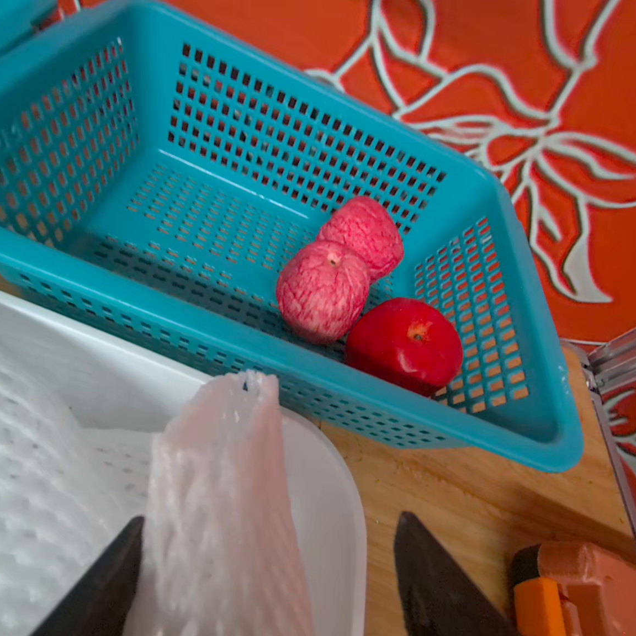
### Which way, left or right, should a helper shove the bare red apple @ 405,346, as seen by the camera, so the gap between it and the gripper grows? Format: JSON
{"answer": "right"}

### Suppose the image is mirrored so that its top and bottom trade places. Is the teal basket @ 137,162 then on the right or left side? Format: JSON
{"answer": "left"}

